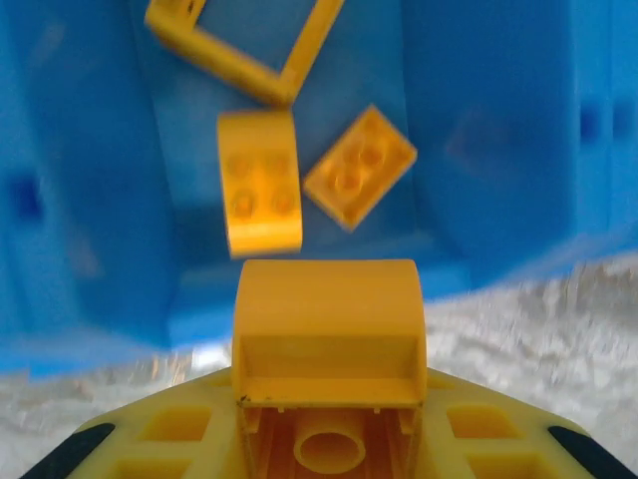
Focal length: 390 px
**Question:** Say the depth of the arched orange brick at pixel <329, 329>. A rough figure will do.
**Answer:** Approx. 66 millimeters

**Question:** When you look at this picture and think about how far things are from the camera, which would you say is nearer, the spot at <503, 445> or the spot at <584, 170>?
**Answer:** The spot at <503, 445>

**Question:** Work out how far the spot at <212, 209> is from the camera's viewpoint. A rough figure will do.
**Answer:** Approx. 196 millimeters

**Question:** Determine the distance from the spot at <584, 170> to the arched orange brick at pixel <329, 329>. A rough figure will do.
**Answer:** Approx. 88 millimeters

**Question:** What distance separates the spot at <344, 309> from the camera? A rough figure will do.
**Answer:** Approx. 68 millimeters

**Question:** Is distance camera to the spot at <131, 266> smaller than 50 millimeters? (yes/no)
**Answer:** No

**Question:** Taking 300 millimeters as the threshold, is the spot at <204, 86> beyond it from the camera? (yes/no)
**Answer:** No

